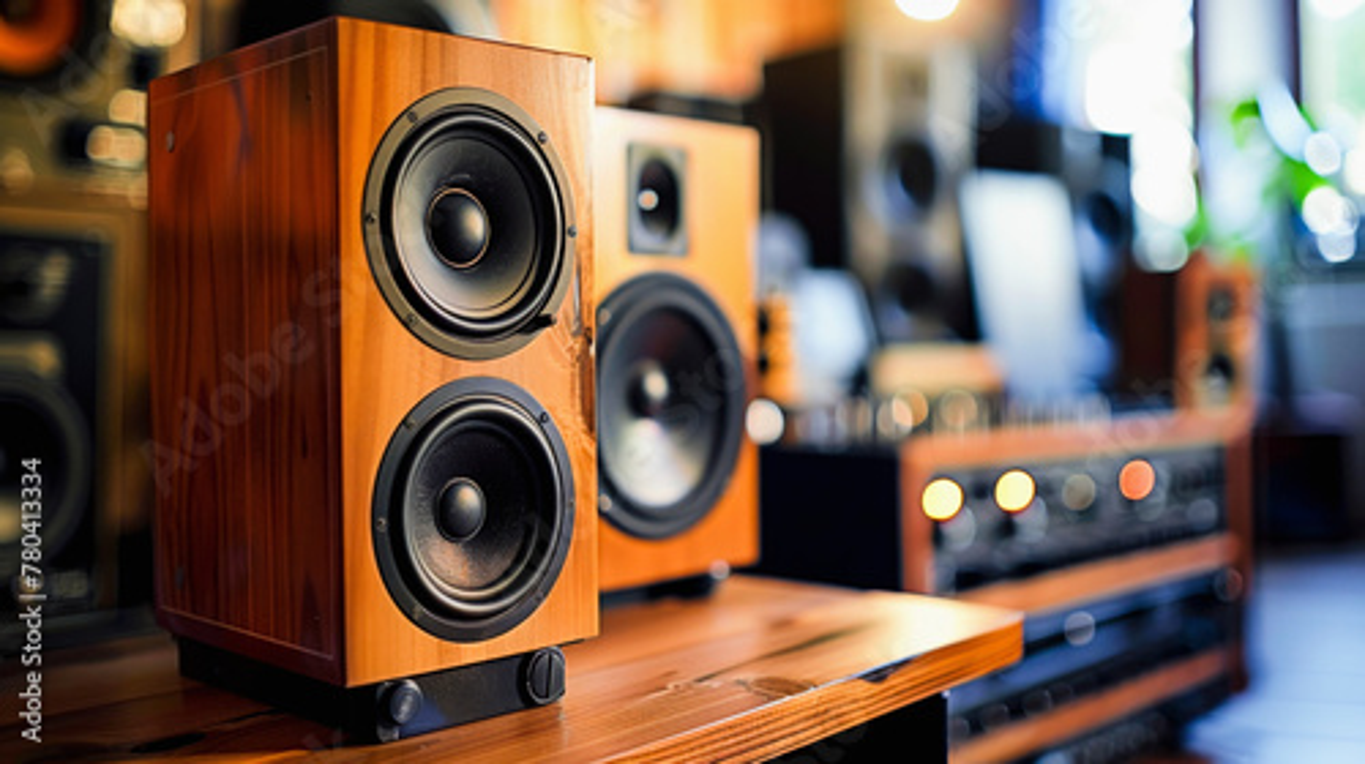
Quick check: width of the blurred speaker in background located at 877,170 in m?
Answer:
0.24
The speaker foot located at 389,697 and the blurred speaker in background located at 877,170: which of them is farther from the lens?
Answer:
blurred speaker in background
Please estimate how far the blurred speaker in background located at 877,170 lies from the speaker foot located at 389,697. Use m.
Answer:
1.22
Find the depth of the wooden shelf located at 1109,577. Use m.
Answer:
2.11
